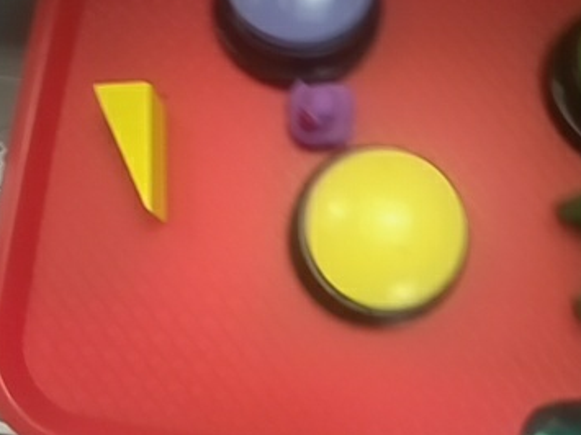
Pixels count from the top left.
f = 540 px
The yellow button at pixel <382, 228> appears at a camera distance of 24.3 centimeters.
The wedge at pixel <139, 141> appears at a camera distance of 25.2 centimeters.
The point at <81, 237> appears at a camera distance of 27.2 centimeters.
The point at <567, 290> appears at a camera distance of 26.4 centimeters.
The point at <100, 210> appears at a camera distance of 27.5 centimeters.
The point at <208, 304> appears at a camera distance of 26.4 centimeters.
